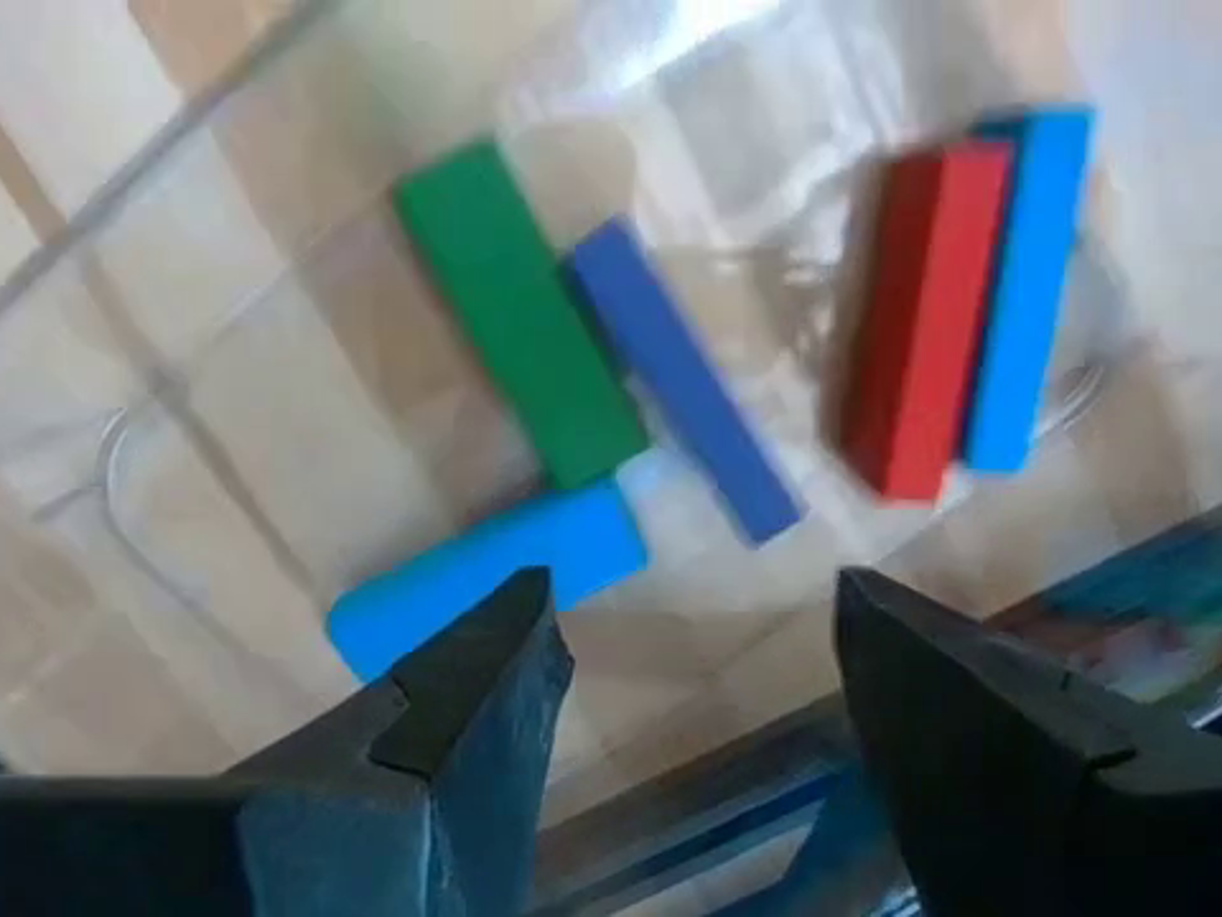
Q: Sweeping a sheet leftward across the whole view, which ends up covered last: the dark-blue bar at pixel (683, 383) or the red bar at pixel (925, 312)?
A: the dark-blue bar
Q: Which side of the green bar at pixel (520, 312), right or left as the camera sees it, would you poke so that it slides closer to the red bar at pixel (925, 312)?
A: left
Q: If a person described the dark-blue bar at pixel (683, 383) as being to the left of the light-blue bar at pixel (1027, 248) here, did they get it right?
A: yes
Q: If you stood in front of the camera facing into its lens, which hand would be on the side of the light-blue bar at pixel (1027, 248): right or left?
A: left
